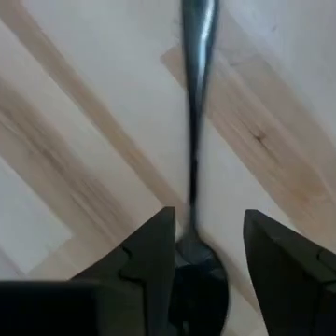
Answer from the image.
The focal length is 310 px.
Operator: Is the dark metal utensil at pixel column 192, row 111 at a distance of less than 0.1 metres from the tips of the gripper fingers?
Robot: yes
